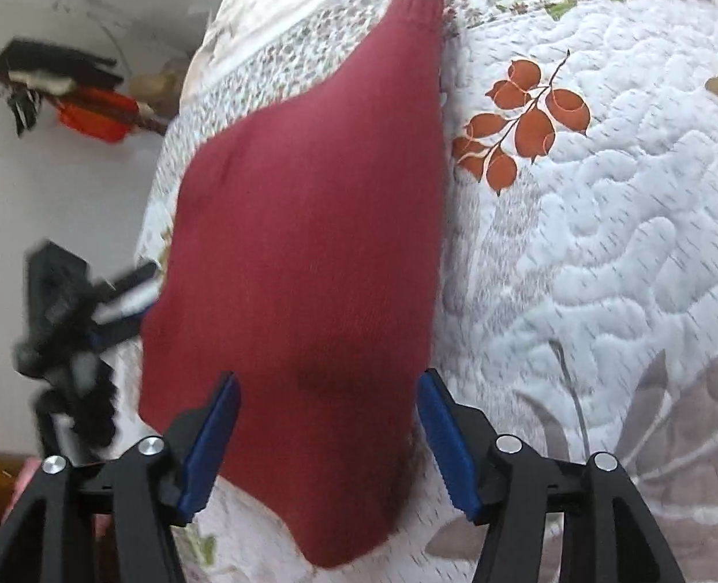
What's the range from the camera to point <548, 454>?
11.4 centimetres
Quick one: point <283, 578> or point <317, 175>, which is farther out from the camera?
Point <283, 578>
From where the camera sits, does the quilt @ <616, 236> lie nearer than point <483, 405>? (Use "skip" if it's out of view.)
Yes
